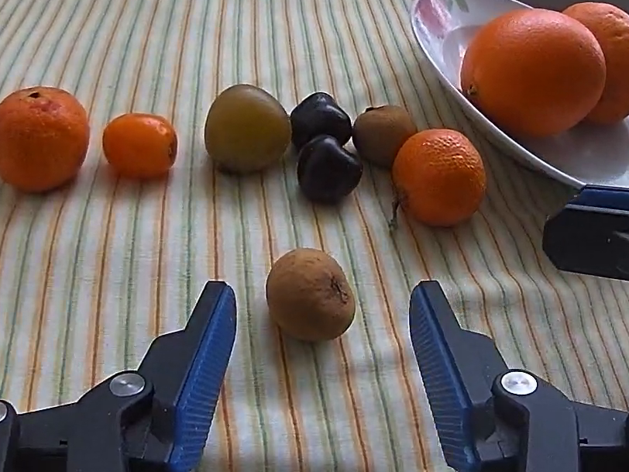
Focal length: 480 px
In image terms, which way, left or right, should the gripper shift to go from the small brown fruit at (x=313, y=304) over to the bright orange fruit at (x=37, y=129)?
left
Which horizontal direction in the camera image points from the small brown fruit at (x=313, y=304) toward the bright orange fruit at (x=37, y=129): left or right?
left
